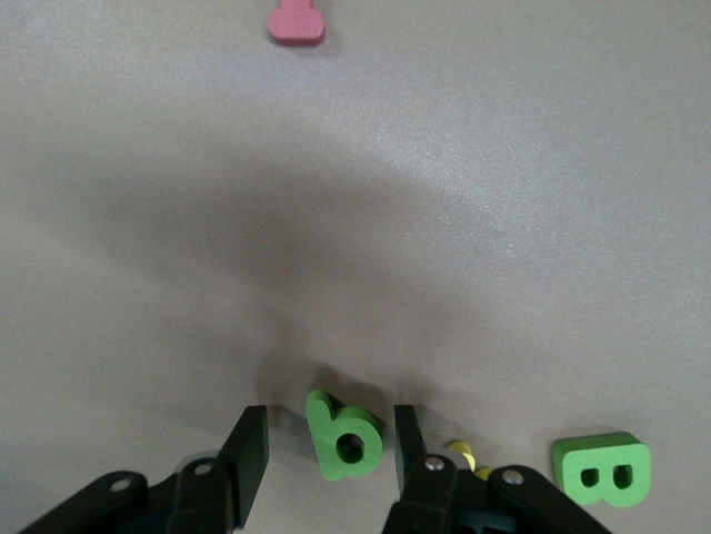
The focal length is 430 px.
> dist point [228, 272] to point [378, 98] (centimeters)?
Around 8.7 cm, point to point.
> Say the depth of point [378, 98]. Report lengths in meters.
Estimated at 0.156 m.
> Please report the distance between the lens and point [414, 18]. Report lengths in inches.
6.0 in.
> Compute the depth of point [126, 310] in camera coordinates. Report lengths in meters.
It's 0.172 m away.
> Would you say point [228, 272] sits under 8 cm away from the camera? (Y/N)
N
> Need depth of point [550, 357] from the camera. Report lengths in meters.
That's 0.170 m.
